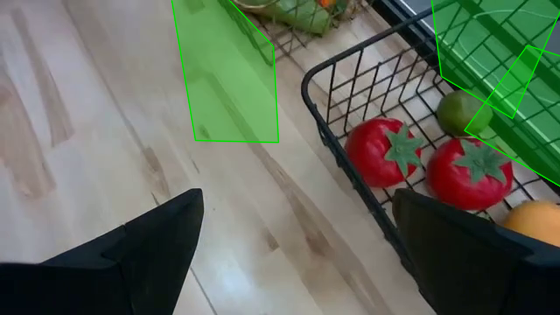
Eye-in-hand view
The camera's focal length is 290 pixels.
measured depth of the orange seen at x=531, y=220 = 24.5 centimetres
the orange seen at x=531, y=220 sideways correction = right 21.0 centimetres
